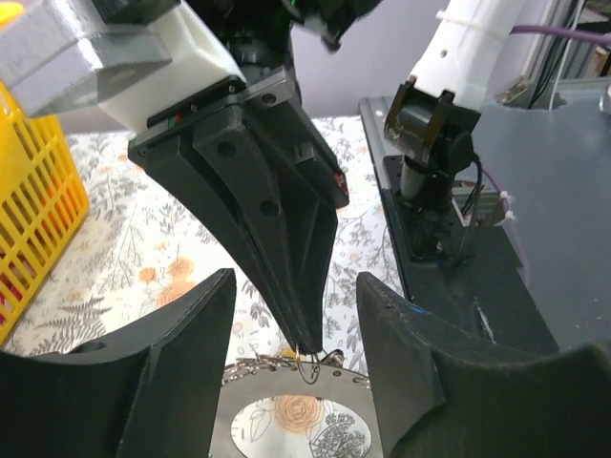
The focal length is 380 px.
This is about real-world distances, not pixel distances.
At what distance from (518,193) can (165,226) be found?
458 millimetres

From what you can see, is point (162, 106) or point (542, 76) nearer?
point (162, 106)

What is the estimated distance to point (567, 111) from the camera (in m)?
0.61

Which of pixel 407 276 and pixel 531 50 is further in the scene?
pixel 531 50

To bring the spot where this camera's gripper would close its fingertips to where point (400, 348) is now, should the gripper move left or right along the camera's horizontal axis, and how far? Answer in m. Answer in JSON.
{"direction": "right", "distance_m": 0.025}

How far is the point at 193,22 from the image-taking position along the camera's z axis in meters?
0.14

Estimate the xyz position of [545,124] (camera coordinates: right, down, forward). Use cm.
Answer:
(39.5, -17.2, 59.0)

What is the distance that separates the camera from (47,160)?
413mm

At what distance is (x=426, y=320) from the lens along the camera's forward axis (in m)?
0.09

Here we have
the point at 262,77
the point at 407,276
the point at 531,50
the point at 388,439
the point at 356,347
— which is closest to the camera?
the point at 388,439

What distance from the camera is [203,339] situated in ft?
0.34

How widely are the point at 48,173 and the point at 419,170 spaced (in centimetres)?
42.2

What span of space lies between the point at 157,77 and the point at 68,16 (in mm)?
45

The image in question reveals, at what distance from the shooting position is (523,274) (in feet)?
1.27

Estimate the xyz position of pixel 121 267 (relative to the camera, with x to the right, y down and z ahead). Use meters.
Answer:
(-0.205, 0.041, 0.433)

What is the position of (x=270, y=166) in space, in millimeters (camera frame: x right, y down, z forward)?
(-12, -30, 169)

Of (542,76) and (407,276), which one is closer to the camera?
(407,276)

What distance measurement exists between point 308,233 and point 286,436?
0.19 metres

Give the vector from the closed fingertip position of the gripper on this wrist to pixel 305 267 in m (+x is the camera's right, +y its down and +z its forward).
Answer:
(0.005, 0.000, 0.041)

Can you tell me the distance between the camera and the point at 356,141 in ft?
1.94

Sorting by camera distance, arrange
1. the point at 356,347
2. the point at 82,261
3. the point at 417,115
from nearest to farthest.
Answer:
the point at 356,347
the point at 417,115
the point at 82,261

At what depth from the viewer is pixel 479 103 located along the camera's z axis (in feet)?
1.19

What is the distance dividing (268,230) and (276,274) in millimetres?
22

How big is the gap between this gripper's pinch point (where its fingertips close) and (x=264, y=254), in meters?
0.03

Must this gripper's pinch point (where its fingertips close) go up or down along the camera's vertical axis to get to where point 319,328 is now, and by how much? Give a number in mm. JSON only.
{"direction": "down", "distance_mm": 32}

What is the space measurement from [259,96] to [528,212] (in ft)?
1.40

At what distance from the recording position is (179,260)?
43.5cm
